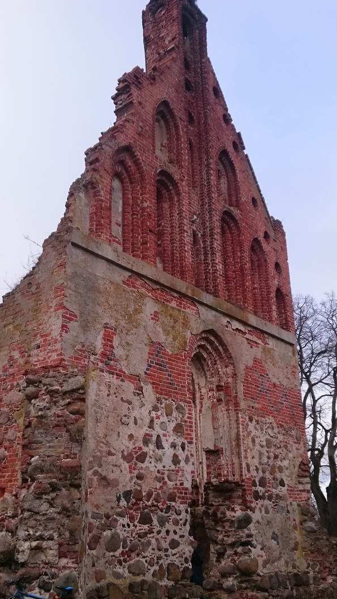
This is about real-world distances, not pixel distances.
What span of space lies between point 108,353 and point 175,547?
133 inches

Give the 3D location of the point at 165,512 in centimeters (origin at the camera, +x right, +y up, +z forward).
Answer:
(-5, -347, 963)

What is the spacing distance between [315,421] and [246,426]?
15.6 meters

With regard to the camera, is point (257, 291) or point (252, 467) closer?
point (252, 467)

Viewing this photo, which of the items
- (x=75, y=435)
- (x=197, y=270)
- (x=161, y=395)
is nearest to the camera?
(x=75, y=435)

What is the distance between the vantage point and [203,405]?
12359 millimetres

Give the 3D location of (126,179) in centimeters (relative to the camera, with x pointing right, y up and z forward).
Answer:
(-83, 234, 1184)

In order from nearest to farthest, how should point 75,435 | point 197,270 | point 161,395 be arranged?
point 75,435 < point 161,395 < point 197,270

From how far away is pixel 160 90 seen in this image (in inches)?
536

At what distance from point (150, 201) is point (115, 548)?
649cm

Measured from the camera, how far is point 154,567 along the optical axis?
359 inches

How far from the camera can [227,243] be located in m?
14.7

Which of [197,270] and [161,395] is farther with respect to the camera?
[197,270]

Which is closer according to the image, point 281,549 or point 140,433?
point 140,433

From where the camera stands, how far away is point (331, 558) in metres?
12.8

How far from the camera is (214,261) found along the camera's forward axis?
1326cm

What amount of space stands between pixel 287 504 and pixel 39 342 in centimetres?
686

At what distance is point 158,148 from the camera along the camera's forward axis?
43.5 feet

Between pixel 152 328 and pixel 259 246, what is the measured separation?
5.90 m

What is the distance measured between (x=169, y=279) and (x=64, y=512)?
509cm

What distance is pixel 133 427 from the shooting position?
9499mm

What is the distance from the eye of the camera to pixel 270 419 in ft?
43.0

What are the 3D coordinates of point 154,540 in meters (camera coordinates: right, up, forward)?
(-0.22, -3.81, 9.28)
